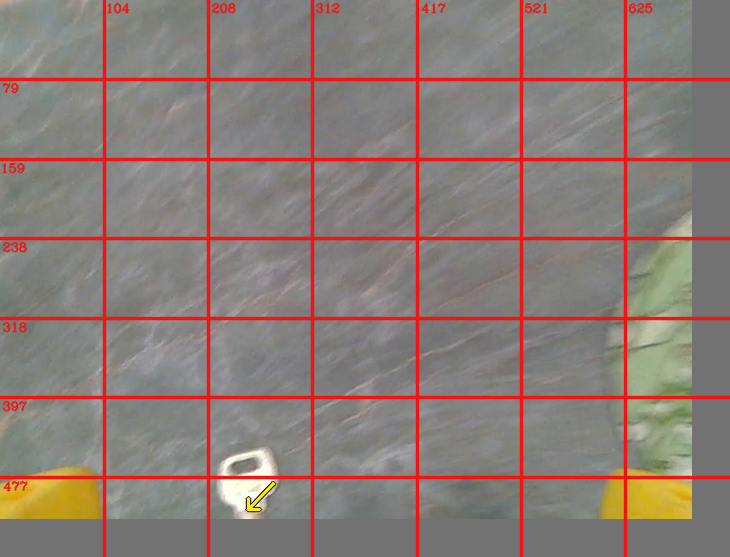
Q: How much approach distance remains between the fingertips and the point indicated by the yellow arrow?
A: 3.3 inches
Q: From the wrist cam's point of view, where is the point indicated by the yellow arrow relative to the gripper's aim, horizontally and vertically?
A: left by 1.7 inches; down by 3.9 inches
